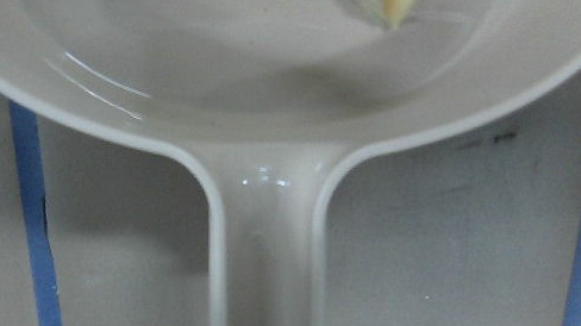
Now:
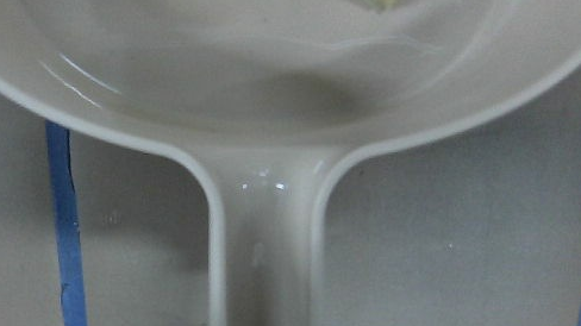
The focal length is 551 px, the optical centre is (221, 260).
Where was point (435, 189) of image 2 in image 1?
[410, 242]
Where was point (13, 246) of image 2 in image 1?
out of view
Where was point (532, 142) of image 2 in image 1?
[507, 192]
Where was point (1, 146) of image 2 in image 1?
out of view
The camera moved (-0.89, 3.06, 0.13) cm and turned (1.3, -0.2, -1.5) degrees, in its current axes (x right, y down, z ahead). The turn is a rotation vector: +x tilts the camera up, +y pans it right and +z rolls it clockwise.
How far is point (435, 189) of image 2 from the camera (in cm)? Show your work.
Same point in image 1: (410, 242)
Lens distortion: small
Without the rotation = (410, 242) rotated by (-1.3, 0.2, 1.5) degrees = (412, 259)
Disparity in y = 259 - 189 = 70 px
Pixels from centre = 259 - 260 = -1 px
Depth = (focal length * move down - pixels from centre * move ahead) / disparity = (551 * 3.06 - (-1) * 0.13) / 70 = (1686.06 - (-0.13)) / 70 = 1686.19 / 70 = 24.1 cm
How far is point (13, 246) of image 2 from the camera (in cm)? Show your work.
Same point in image 1: out of view, so can't triangulate
Depth: about 23.5 cm
